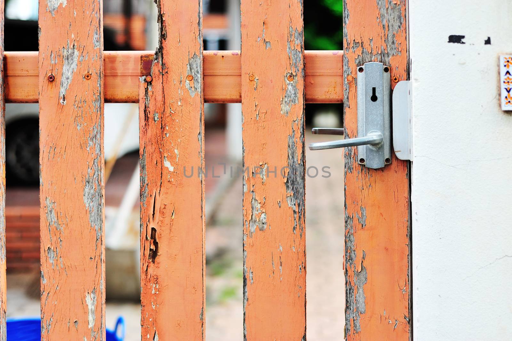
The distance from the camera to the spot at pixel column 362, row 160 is 108.6 centimetres.
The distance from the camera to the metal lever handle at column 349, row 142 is 104.5 centimetres.
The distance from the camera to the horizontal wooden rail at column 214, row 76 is 110.4 centimetres.
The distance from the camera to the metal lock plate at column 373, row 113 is 107.6 centimetres.
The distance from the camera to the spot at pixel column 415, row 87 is 105.3 centimetres.
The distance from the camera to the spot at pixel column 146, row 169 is 110.8 centimetres.
